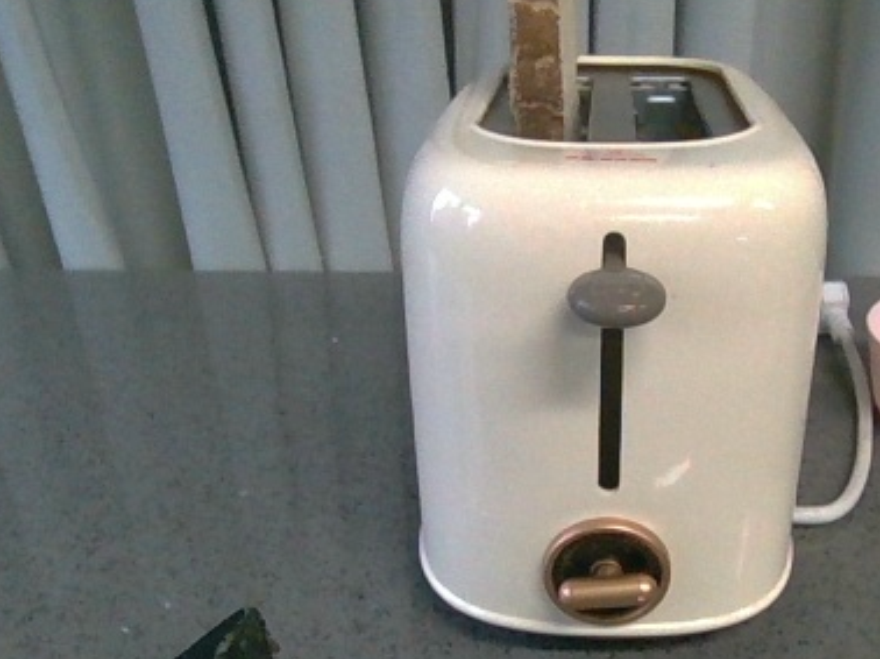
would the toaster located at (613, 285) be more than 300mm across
No
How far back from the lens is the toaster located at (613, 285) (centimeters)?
22.3cm
